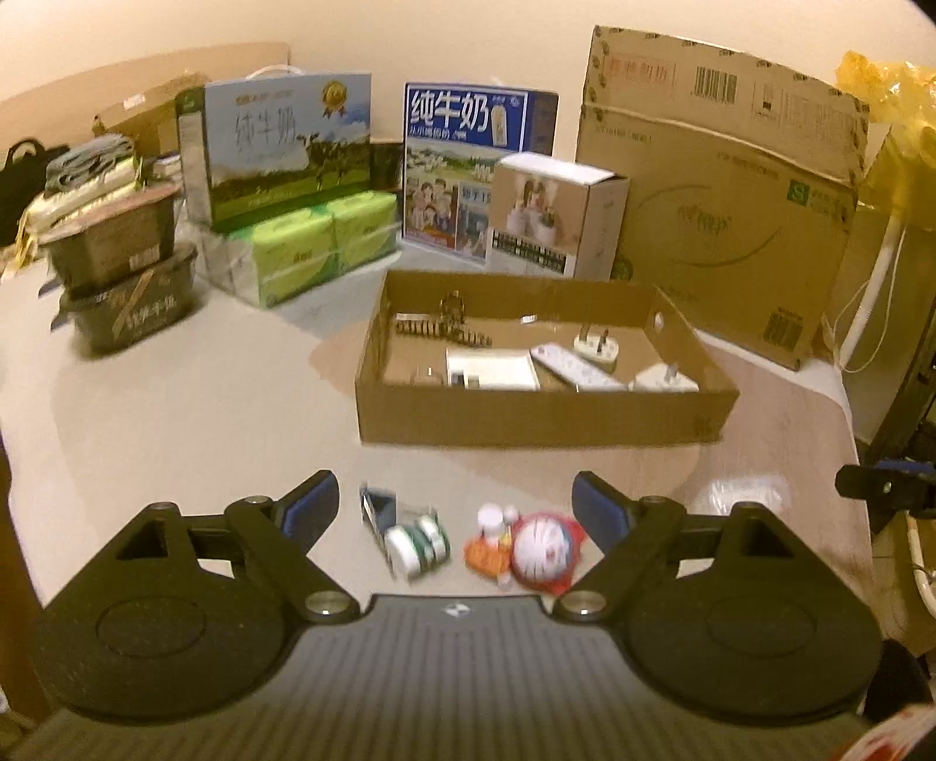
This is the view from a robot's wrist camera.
Getting the large cardboard box at pixel (398, 410) to the white plug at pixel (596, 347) means moving it which way on screen, right or left?
Answer:
right
does moving the blue milk carton at pixel (460, 130) to the large cardboard box at pixel (398, 410) mean bringing it closer to the camera or farther from the camera?
Answer:
closer
Measured from the camera's view, what's the offset of the white plug at pixel (596, 347) from the blue milk carton at pixel (460, 130) in left/right, up/down and forward/back?
Answer:
right 5.8 inches; down 12.9 inches; back 4.6 inches
